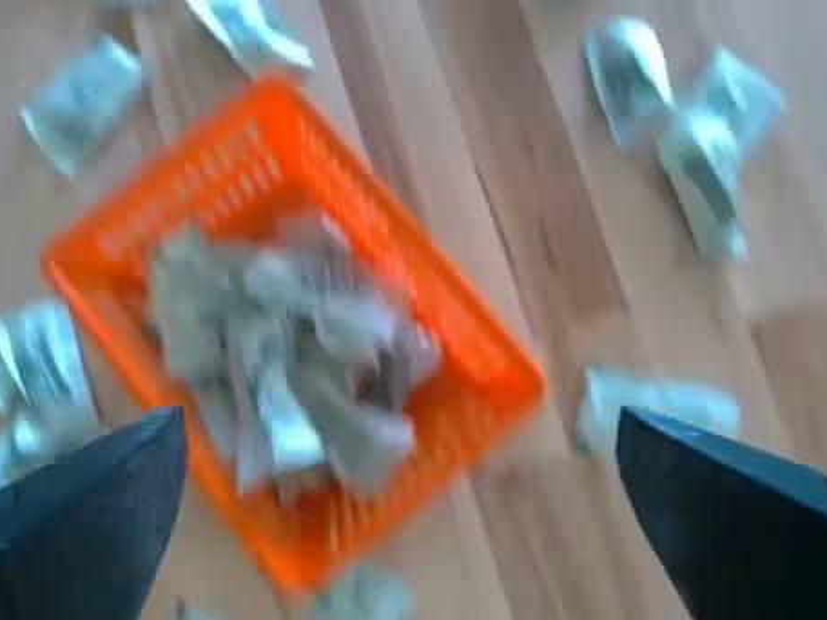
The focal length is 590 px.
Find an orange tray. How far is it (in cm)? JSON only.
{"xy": [262, 164], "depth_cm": 24.7}
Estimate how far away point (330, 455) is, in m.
0.221
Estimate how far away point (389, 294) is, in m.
0.243
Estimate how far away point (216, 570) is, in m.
0.250
